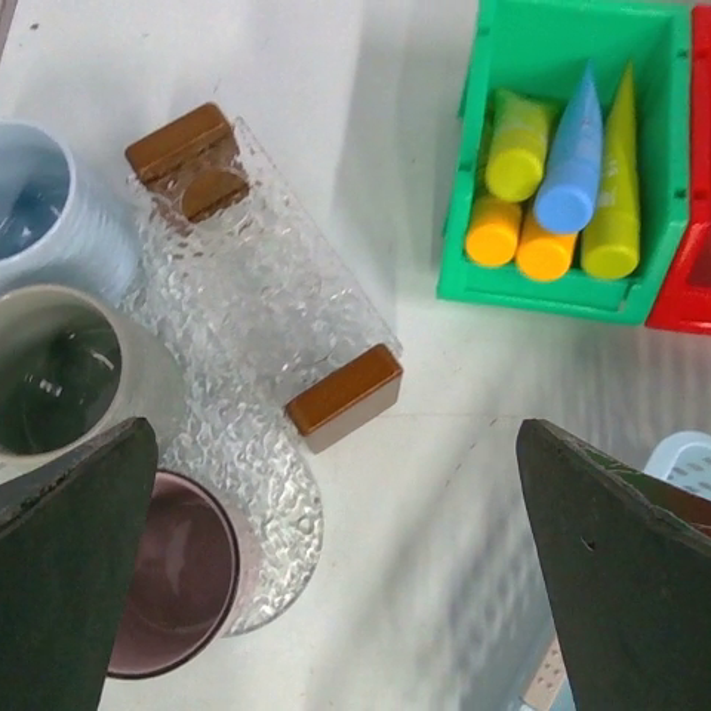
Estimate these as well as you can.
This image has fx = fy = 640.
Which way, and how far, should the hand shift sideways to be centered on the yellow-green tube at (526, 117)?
Right 10.7 cm.

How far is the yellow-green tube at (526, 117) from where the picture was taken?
Approximately 36.0 cm.

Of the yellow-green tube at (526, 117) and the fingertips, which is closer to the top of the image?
The yellow-green tube at (526, 117).

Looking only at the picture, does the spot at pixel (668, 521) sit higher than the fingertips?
No.

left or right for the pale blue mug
Left.

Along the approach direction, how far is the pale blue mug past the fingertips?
Approximately 25.0 cm.

